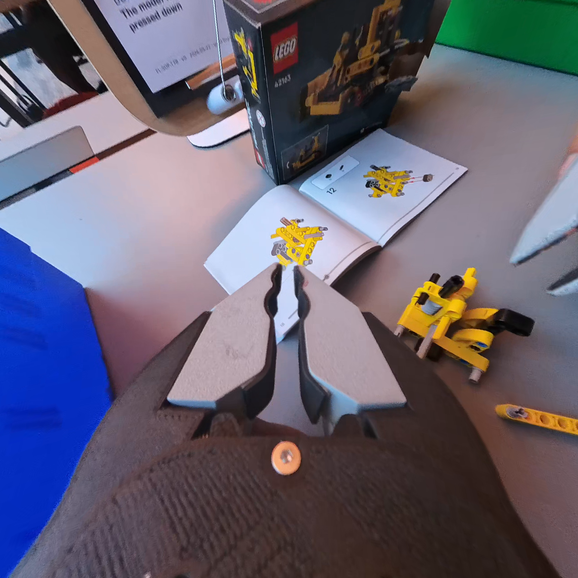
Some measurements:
- estimated depth of the box at (328, 78): 18 centimeters
- farther object (the open booklet at (337, 219) | the worktop at (156, 200)): the worktop
- camera proximity the surface at (89, 22) vs the yellow model at (447, 322): the yellow model at (447, 322)
- nearer of the surface at (479, 117) and the surface at (410, 560): the surface at (410, 560)
- distance from camera to the surface at (380, 501): 4 centimeters
- direct distance the surface at (1, 28)–the yellow model at (447, 322): 187 centimeters
- the surface at (1, 28) z distance from camera: 99 centimeters
- the surface at (446, 122) range from camera: 26 centimeters
